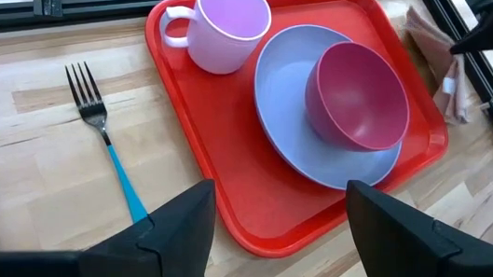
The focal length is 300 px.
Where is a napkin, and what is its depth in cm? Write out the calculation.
Location: (433, 41)
Edges: (425, 20), (465, 122)
Size in the image = √((465 − 425)² + (122 − 20)²) = 110 px
Physical size ≈ 21.4 cm
Distance = focal length × physical size / size in the image = 300 × 21.4 / 110 = 58.4 cm
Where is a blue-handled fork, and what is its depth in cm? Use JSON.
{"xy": [87, 99], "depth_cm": 32.7}
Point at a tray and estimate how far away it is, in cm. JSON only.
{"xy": [280, 210], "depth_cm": 38.3}
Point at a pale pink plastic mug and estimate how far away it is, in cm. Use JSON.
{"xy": [228, 16], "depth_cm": 38.3}
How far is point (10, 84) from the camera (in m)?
0.308
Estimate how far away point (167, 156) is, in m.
0.349
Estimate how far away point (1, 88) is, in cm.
30.3
